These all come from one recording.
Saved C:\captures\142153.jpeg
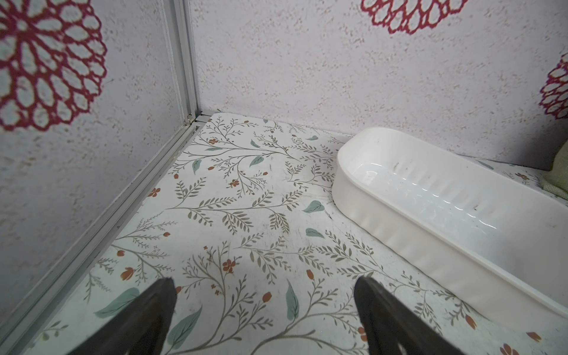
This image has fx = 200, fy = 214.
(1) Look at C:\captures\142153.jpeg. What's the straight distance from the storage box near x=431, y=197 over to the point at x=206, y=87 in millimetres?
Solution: I get 457 millimetres.
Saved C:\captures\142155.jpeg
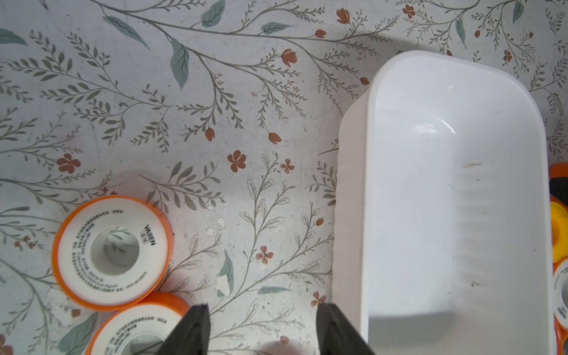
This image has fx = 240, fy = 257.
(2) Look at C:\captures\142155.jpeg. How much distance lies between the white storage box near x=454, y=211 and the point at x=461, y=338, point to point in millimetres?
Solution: Just about 110 millimetres.
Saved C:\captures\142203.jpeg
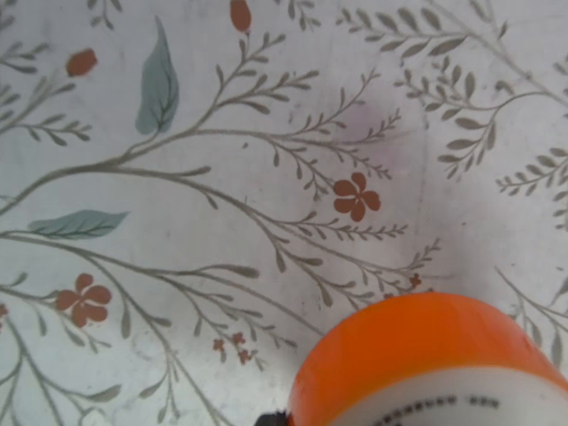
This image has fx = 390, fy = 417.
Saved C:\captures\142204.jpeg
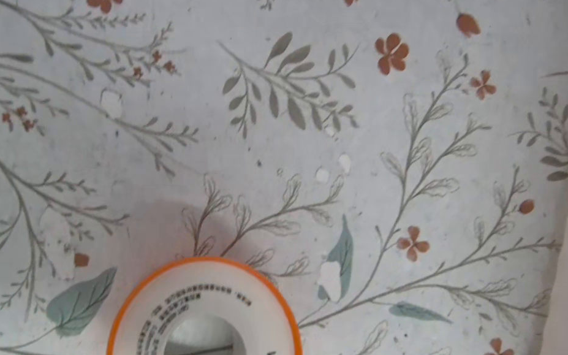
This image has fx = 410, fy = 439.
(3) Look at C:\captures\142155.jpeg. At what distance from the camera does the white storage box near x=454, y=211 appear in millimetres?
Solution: 245 millimetres from the camera.
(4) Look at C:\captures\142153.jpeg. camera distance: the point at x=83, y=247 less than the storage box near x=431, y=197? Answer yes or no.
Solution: Yes.
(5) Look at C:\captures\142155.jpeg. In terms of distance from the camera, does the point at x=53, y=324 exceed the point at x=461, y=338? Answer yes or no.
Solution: No.
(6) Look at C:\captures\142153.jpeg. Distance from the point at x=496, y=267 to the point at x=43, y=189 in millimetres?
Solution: Roughly 436 millimetres.
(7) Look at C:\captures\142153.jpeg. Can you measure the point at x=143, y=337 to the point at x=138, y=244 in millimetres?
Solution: Close to 165 millimetres.
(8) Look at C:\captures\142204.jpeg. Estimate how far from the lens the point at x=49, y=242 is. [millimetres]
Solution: It's 147 millimetres away.
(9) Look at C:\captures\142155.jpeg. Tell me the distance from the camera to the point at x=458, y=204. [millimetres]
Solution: The depth is 246 millimetres.
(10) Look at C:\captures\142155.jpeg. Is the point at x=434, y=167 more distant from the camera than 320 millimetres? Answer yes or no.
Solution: No.
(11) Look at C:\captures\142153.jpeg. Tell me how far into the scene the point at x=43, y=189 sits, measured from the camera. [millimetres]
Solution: It's roughly 215 millimetres from the lens.
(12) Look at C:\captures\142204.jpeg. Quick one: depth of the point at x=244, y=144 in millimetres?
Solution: Somewhere near 176 millimetres.
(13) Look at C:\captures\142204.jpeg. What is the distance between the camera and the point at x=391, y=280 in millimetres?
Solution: About 189 millimetres.
